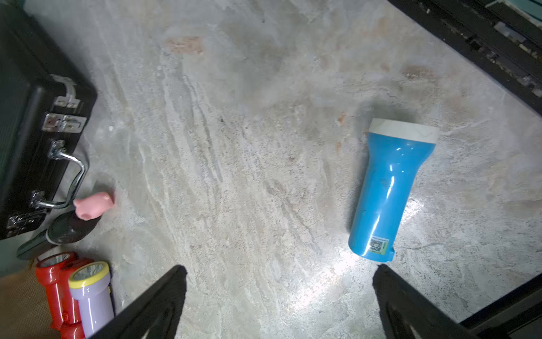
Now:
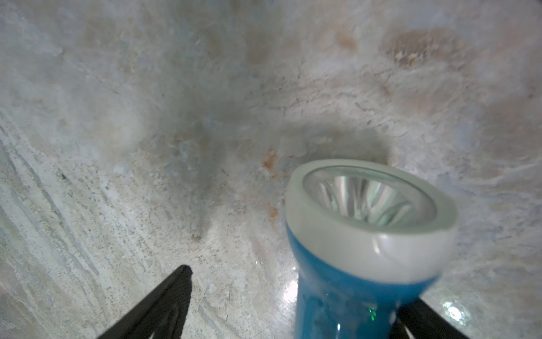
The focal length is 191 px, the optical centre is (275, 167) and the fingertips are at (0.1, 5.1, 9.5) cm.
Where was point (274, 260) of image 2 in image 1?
[334, 173]
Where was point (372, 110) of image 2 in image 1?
[394, 97]
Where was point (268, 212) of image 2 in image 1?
[335, 145]
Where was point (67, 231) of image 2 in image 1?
[211, 153]
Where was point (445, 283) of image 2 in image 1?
[425, 188]
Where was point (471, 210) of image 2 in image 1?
[438, 147]
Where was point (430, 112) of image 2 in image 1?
[420, 99]
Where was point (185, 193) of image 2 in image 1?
[292, 132]
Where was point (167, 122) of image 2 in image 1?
[291, 95]
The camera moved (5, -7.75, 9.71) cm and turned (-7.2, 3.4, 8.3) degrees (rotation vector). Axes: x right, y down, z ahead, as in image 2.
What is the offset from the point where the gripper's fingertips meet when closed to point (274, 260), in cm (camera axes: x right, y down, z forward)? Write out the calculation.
In image 1: (334, 173)
Lens distortion: small
With the camera's turn undone = (334, 173) rotated by (7.2, -3.4, -8.3) degrees = (321, 141)
Shift in y = 141 − 260 = -119 px
Pixels from centre = 141 − 167 = -26 px
Depth = (focal length × move down − pixels from centre × move ahead) ÷ shift = (191 × (-7.75) − (-26) × 9.71) ÷ (-119) = (-1480.25 − (-252.46)) ÷ (-119) = -1227.79 ÷ (-119) = 10.3 cm
Right of the camera ≈ -0.1 cm
Down from the camera ≈ 4.7 cm
From the fingertips = (right, down, depth) − fingertips = (-0.1, 4.7, 10.3) − (0.1, 5.1, 9.5) = (-0.2, -0.4, 0.8) cm
Would closing now pinch that exact spot? maybe
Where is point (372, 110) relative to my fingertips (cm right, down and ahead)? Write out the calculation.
In image 1: (394, 97)
Lens distortion: small, but non-square pixels can throw off triangulation
Depth by eye ≈ 8.0 cm
Right of the camera ≈ 4.1 cm
Down from the camera ≈ -2.2 cm
From the fingertips = (right, down, depth) − fingertips = (4.1, -2.2, 8.0) − (0.1, 5.1, 9.5) = (4.0, -7.3, -1.5) cm
Would closing now pinch that exact spot? no
